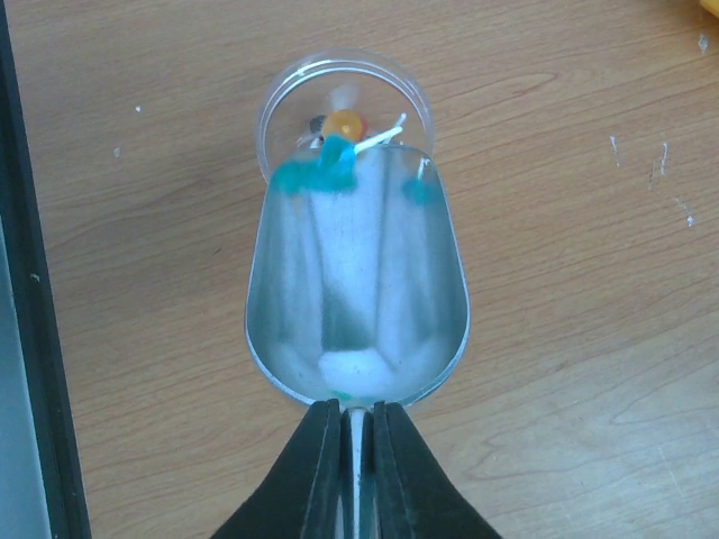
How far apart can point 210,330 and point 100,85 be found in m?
0.168

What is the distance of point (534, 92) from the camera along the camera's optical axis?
10.60 inches

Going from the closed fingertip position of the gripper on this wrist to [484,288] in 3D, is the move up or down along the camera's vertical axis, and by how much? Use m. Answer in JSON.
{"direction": "up", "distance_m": 0.025}

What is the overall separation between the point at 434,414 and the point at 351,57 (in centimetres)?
21.8

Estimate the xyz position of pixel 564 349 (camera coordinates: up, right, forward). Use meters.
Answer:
(-0.043, 0.116, 0.242)

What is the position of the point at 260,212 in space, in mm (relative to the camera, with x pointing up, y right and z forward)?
(34, -55, 254)

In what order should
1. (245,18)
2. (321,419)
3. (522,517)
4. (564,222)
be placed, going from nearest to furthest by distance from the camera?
(321,419) → (522,517) → (564,222) → (245,18)

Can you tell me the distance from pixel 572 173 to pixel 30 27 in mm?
348

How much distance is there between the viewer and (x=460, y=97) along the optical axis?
268mm

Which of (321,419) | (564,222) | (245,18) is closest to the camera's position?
(321,419)

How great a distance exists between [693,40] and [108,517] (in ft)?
1.448

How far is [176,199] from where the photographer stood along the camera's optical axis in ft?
0.838

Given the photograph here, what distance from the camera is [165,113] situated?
265mm

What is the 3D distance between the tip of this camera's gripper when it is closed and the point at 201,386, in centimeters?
16.7

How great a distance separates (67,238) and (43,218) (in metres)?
0.020

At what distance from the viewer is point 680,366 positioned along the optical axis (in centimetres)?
24.0

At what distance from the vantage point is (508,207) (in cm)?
25.6

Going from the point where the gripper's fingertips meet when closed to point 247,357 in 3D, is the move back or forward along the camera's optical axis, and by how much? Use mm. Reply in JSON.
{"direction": "forward", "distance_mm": 145}

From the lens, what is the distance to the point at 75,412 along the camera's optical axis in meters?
0.234

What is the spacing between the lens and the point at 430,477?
61mm

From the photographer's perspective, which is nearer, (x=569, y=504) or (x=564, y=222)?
(x=569, y=504)

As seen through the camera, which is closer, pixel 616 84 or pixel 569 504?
pixel 569 504

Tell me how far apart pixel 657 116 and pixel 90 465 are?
38.3 cm

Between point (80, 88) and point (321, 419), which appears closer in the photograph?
point (321, 419)

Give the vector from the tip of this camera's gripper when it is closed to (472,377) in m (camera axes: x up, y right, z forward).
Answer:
(-0.023, 0.063, 0.143)

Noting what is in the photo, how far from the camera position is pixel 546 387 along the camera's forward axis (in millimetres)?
238

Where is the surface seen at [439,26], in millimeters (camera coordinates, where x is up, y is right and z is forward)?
(156, 54, 277)
